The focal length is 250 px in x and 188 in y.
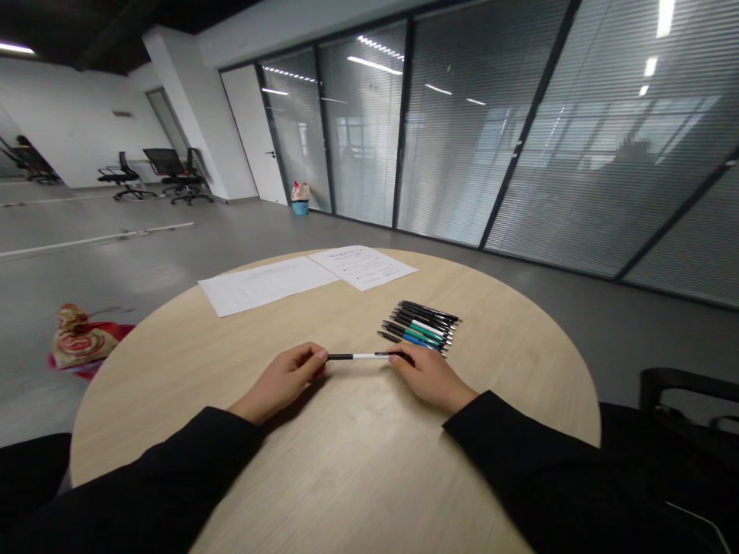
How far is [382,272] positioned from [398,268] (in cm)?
6.1

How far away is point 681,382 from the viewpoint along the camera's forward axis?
1.737ft

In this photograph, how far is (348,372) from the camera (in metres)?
0.396

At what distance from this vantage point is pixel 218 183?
5005 millimetres

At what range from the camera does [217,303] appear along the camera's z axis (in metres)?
0.568

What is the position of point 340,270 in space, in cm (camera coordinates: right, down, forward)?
(-8.3, -2.6, 72.6)

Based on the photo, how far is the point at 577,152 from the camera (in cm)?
730.5

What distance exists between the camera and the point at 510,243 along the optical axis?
8.313ft

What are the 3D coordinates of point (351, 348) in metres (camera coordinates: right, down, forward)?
(-0.032, 0.172, 0.442)

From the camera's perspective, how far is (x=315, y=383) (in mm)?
380

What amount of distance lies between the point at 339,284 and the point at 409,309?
213 mm

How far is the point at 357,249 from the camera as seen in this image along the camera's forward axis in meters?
0.866

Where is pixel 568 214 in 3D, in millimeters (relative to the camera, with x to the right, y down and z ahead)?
(2475, -1032, 2966)

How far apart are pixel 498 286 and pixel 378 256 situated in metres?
0.378

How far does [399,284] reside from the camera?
26.00 inches
